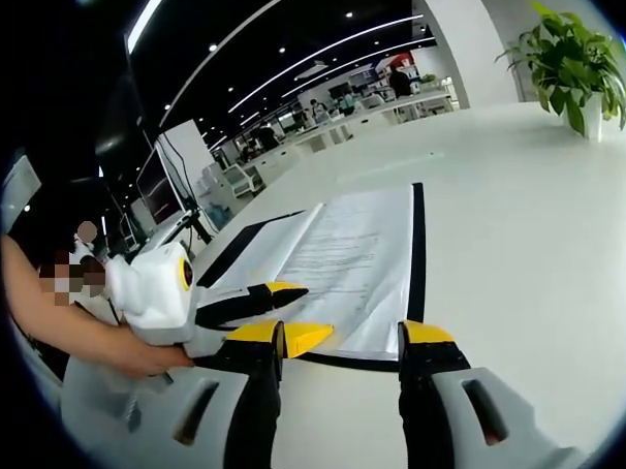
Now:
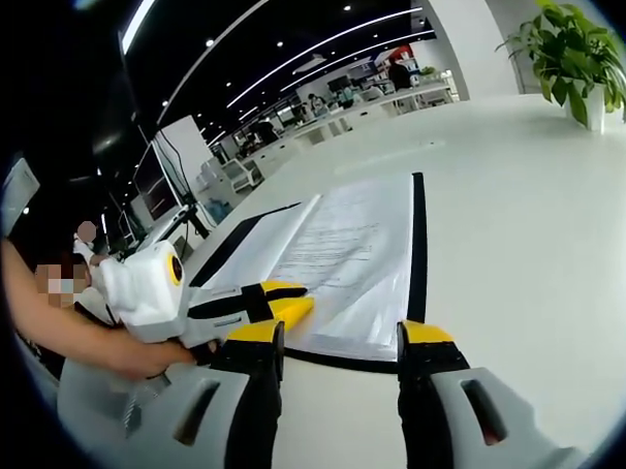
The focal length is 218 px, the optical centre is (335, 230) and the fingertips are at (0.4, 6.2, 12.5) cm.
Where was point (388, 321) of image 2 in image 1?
[390, 322]
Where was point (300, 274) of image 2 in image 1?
[304, 280]
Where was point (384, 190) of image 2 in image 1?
[386, 200]
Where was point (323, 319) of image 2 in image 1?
[328, 322]
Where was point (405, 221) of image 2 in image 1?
[405, 230]
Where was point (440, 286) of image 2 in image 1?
[438, 291]
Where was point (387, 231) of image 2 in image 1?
[388, 240]
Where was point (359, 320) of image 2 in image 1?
[362, 323]
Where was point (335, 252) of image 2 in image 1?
[338, 259]
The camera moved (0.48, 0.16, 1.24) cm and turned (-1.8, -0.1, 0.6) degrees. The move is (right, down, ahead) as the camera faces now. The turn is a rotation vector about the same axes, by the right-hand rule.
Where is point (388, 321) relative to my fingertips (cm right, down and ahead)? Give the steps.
In image 1: (390, 322)
Lens distortion: small
Corrected for the turn = (390, 322) rotated by (1.8, 0.1, -0.6) degrees = (391, 314)
Parallax in y = 314 - 321 = -7 px, too small to triangulate
Estimated depth ≈ 15.6 cm
Right of the camera ≈ 4.2 cm
Down from the camera ≈ 7.2 cm
Offset = (right, down, depth) - fingertips = (4.2, 7.2, 15.6) - (0.4, 6.2, 12.5) = (3.8, 1.0, 3.1) cm
Would the fingertips close on that exact spot? no
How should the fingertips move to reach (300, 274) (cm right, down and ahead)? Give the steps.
In image 1: (304, 280)
Lens distortion: small
Corrected for the turn = (304, 280) rotated by (1.8, 0.1, -0.6) degrees = (305, 273)
Parallax in x = 305 - 300 = 5 px, too small to triangulate
Estimated depth ≈ 25.6 cm
Right of the camera ≈ -4.2 cm
Down from the camera ≈ 5.3 cm
Offset = (right, down, depth) - fingertips = (-4.2, 5.3, 25.6) - (0.4, 6.2, 12.5) = (-4.6, -0.9, 13.1) cm
Would the fingertips close on that exact spot? no
